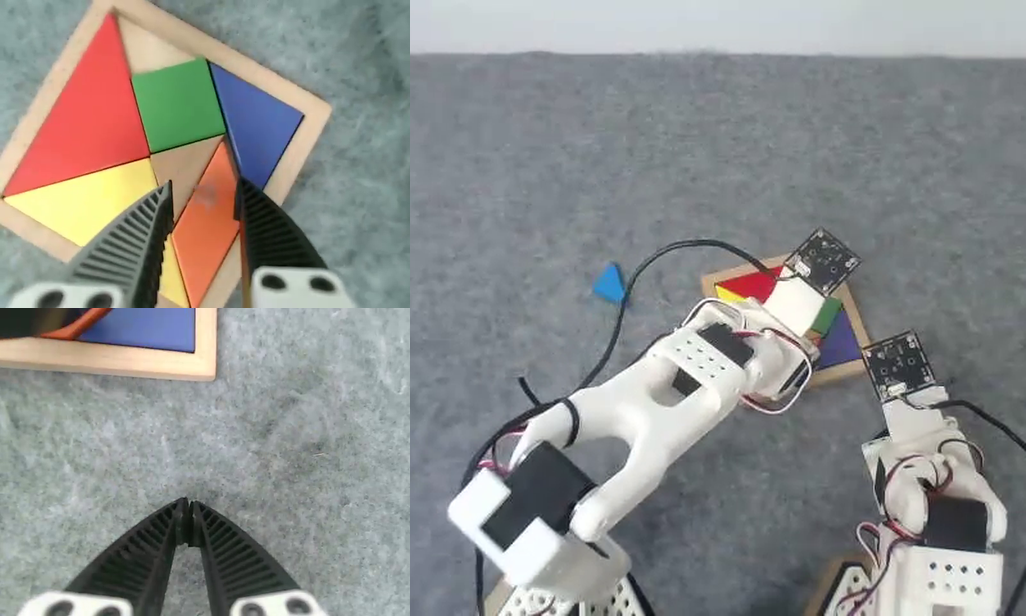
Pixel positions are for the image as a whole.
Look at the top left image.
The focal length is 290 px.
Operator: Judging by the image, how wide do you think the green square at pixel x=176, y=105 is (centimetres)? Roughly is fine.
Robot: 4 cm
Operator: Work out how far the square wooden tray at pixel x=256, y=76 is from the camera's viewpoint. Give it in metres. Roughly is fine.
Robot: 0.13 m
